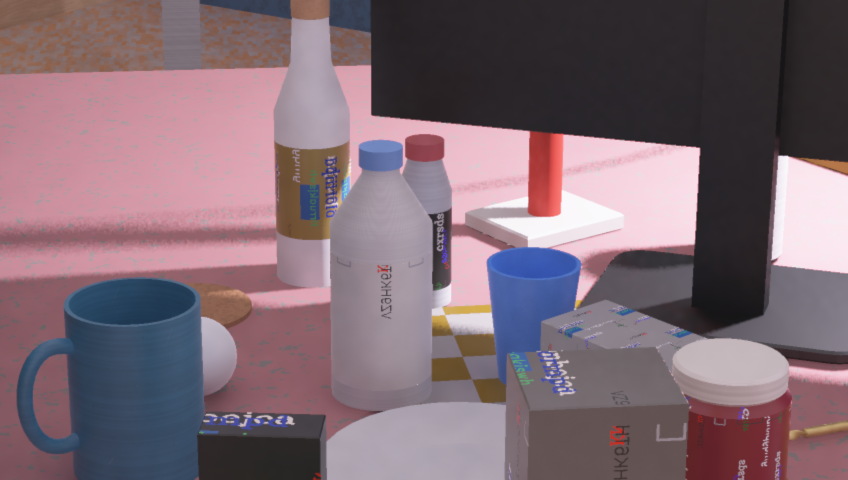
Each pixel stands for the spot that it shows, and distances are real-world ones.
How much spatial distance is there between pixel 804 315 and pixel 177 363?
0.517 m

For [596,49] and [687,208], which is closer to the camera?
[596,49]

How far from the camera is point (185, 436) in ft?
4.072

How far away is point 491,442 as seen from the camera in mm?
1295

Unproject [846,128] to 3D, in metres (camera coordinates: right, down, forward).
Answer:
(0.310, -0.082, 1.455)

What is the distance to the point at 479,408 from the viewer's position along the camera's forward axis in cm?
132.3

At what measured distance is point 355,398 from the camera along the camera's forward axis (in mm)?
1354

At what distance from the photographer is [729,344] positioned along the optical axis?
3.575ft

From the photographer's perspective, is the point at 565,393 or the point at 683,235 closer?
the point at 565,393

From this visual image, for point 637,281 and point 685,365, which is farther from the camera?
point 637,281

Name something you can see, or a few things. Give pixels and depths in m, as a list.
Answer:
- jar (735,409): 1.048 m
- mug (126,381): 1.211 m

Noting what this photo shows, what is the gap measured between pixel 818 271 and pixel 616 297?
0.581 feet

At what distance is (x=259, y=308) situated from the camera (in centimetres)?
153.5

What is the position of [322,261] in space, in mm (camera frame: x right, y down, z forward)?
(-80, 17, 1572)

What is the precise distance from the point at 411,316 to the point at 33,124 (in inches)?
31.26

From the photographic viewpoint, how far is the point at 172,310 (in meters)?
1.277

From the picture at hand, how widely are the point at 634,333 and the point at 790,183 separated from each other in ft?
1.924

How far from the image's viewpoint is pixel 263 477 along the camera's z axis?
43.26 inches
